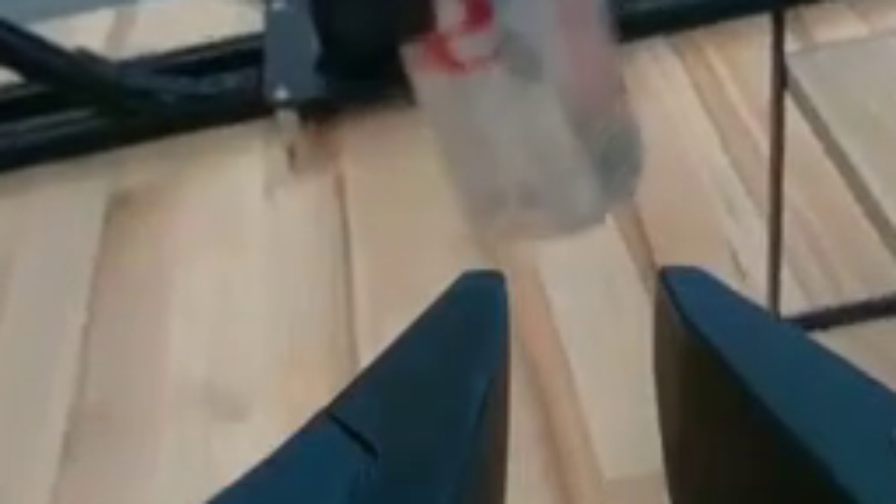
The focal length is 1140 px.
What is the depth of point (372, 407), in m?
0.08
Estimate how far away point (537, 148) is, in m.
0.35
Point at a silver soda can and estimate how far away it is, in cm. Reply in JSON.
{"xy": [512, 68], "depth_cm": 33.7}
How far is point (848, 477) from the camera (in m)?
0.07
